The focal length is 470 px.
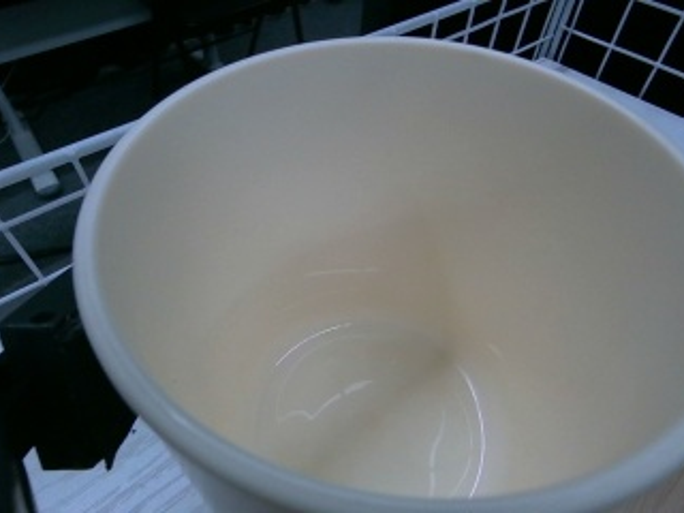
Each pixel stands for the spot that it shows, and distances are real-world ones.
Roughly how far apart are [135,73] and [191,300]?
211.7 cm

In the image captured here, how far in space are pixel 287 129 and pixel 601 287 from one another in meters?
0.073

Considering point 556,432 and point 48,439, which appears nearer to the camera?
point 48,439

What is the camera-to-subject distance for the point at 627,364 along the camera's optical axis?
8.2cm

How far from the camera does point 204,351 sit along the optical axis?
10.2 centimetres

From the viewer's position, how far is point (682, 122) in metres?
0.231

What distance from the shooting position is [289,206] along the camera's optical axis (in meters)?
0.117

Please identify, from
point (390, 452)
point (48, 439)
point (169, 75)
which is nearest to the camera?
point (48, 439)

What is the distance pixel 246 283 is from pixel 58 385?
53mm

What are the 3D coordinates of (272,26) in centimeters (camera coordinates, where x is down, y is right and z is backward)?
(-103.3, -31.2, -208.1)

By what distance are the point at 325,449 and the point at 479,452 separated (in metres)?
0.039

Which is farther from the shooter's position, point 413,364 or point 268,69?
point 413,364

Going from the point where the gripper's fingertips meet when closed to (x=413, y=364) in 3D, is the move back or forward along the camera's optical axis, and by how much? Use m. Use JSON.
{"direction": "forward", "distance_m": 0.027}

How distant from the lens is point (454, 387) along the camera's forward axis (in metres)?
0.132

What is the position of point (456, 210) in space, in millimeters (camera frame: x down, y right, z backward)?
(-12, 30, -122)

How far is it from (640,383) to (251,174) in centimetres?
8.4

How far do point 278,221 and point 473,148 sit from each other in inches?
1.97

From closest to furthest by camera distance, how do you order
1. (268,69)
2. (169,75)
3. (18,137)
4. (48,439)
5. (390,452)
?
1. (48,439)
2. (268,69)
3. (390,452)
4. (18,137)
5. (169,75)

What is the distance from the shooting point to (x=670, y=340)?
0.073 m

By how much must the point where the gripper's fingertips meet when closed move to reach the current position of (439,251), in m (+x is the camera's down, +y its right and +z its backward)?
(-0.004, 0.017, -0.021)

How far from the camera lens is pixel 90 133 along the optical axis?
1.637 metres

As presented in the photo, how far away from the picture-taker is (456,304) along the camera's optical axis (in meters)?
0.137

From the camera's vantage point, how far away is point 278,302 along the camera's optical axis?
13.0cm

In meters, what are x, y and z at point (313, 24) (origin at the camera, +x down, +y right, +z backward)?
(-1.063, -0.132, -2.120)

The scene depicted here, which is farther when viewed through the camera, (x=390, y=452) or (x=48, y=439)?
(x=390, y=452)

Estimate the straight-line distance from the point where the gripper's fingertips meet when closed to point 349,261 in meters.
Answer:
0.027

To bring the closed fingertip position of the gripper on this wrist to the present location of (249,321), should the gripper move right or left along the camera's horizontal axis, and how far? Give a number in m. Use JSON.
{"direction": "left", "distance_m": 0.035}
